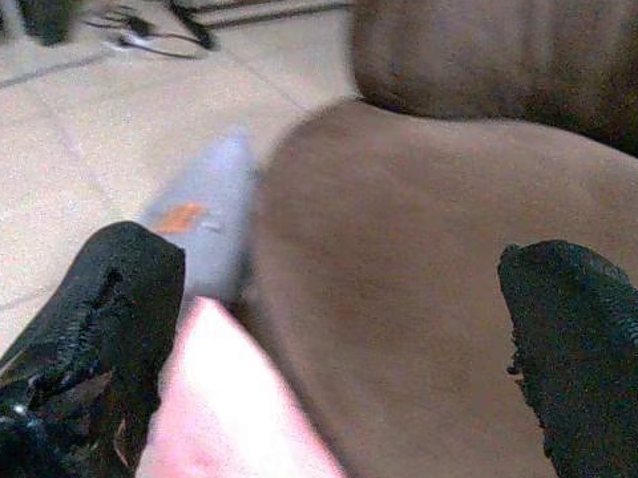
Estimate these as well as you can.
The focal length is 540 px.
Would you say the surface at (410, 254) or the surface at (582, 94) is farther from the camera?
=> The surface at (582, 94)
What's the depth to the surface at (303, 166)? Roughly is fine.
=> 57 cm
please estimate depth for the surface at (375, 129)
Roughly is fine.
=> 62 cm
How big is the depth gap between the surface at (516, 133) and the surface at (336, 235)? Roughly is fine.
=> 17 cm
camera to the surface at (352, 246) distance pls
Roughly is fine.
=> 48 cm
